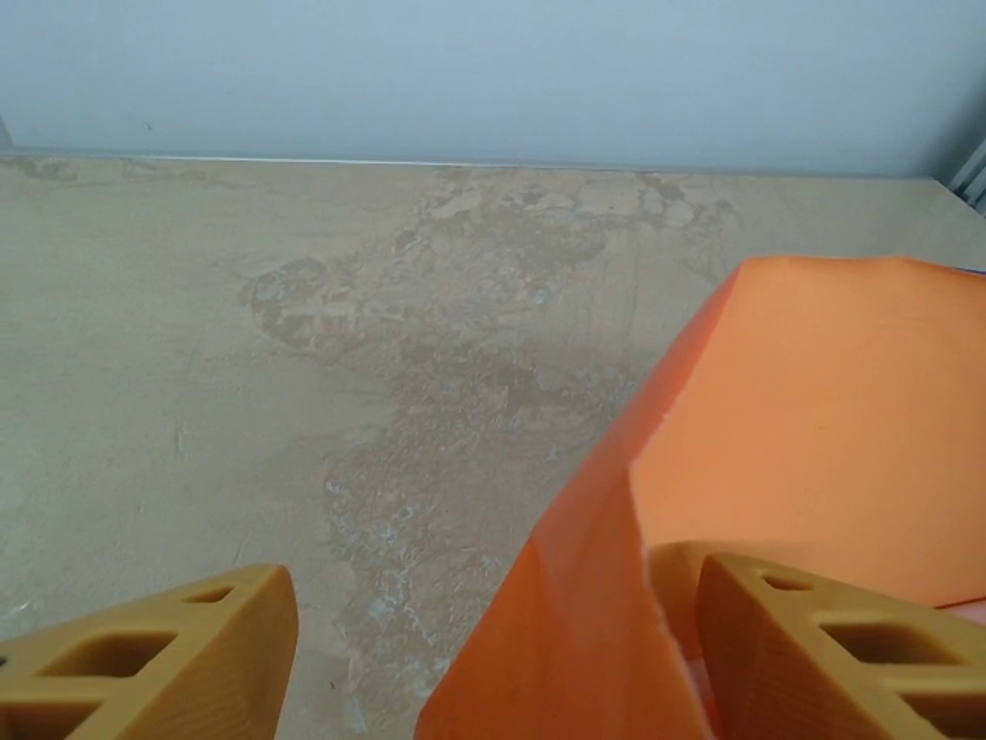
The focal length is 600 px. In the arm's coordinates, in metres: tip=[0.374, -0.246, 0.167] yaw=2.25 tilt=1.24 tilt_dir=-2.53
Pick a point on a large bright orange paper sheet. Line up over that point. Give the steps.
Large bright orange paper sheet: pixel (806, 430)
Going straight down, the gripper lands: below the picture
Offset right in the picture: about 0.046 m
Offset up in the picture: about 0.018 m
Picture right, in the arm's axes = (cos(yaw), sin(yaw)) = (cos(2.25), sin(2.25)) = (-0.628, 0.778)
Picture up, in the arm's axes = (-sin(yaw), cos(yaw)) = (-0.778, -0.628)
Move = offset right * picture right + offset up * picture up = 0.046 * (-0.628, 0.778) + 0.018 * (-0.778, -0.628) = (-0.043, 0.024) m
Goal = tip + move = (0.374, -0.246) + (-0.043, 0.024) = (0.331, -0.222) m
Length of the move = sqrt((-0.043)^2 + 0.024^2) = 0.049 m
Lined up already (within 0.02 m)? 0.049 >= 0.02, so no
